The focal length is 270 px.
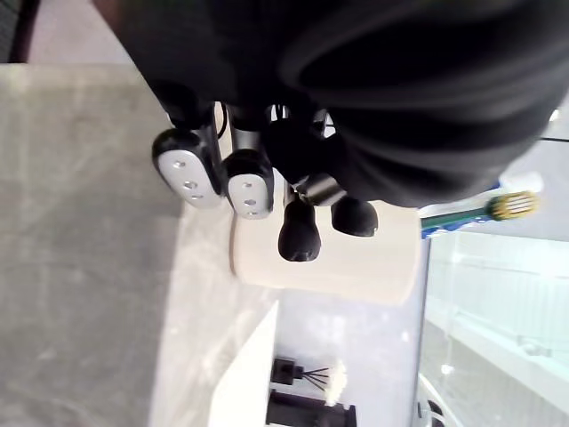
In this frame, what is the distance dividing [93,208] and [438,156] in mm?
127

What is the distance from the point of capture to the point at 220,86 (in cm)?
7.4

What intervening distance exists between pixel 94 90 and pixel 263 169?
8.4cm

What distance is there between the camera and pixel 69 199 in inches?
4.46

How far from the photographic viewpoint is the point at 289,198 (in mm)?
125

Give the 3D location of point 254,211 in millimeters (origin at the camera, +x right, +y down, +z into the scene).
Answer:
(-16, -5, 115)

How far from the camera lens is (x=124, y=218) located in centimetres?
11.1

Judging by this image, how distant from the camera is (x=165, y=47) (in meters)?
0.063

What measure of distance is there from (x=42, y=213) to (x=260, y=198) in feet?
0.306

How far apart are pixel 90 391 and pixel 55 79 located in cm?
13.2

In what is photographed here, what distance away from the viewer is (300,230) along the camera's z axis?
114mm

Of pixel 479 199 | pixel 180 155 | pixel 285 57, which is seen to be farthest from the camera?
pixel 479 199

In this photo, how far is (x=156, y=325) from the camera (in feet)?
0.359

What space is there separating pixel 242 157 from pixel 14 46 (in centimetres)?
97.3

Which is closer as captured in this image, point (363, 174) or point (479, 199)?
point (363, 174)

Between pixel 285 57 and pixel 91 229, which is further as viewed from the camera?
pixel 91 229

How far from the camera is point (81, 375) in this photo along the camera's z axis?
10.9 centimetres

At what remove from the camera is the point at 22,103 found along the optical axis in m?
0.117

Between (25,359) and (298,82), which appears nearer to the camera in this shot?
(298,82)

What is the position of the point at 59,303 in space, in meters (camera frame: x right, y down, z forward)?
(-0.096, 0.033, 0.111)

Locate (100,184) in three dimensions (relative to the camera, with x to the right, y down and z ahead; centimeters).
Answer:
(-8.0, -1.6, 11.3)

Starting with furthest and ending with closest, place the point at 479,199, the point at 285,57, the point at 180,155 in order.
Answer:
the point at 479,199 → the point at 180,155 → the point at 285,57

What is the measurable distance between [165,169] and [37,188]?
69mm
